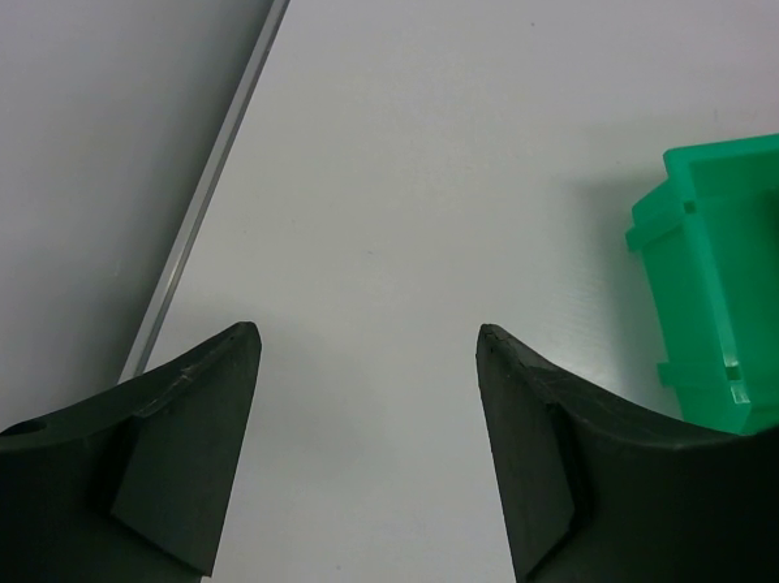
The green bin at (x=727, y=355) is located 0.204 m from the end effector's fingertips.
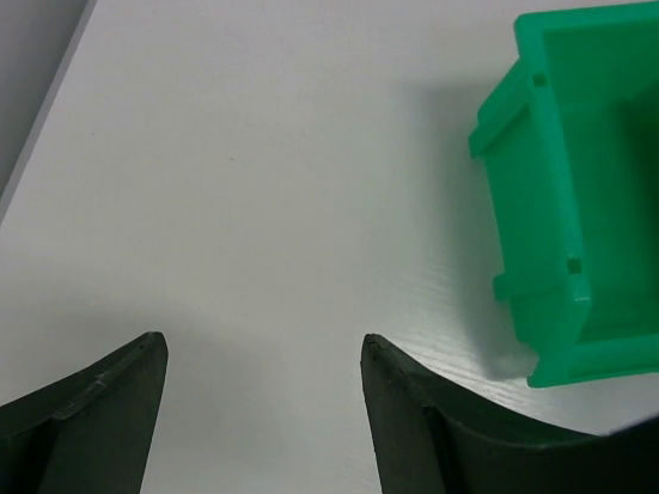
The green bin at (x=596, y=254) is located 0.238 m from the end effector's fingertips.
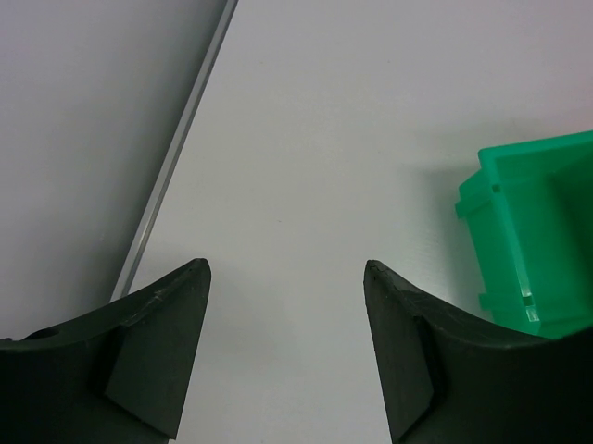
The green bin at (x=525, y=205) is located 0.311 m from the end effector's fingertips.
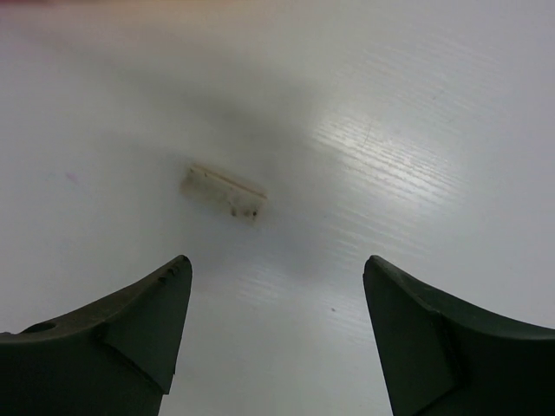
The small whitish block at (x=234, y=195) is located 0.087 m from the end effector's fingertips.
